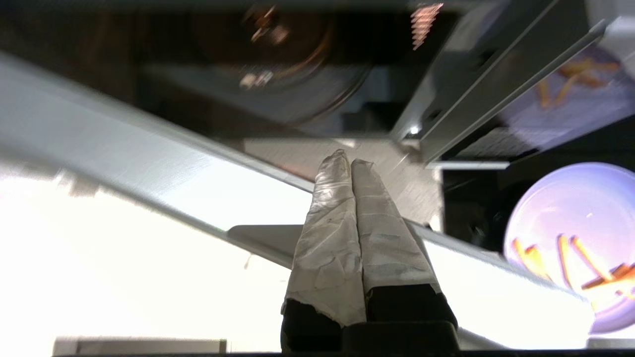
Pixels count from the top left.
What's the camera's distance to the spot at pixel (60, 249)? Give it in centimeters. Digits only.
=> 38.7
Determine the distance from the spot at pixel (405, 196) to the spot at pixel (587, 277). Give it in centimeters. Digits only.
=> 24.0
distance from the spot at pixel (232, 304) to the spot at pixel (591, 206)? Give it in centimeters. Digits only.
=> 45.2
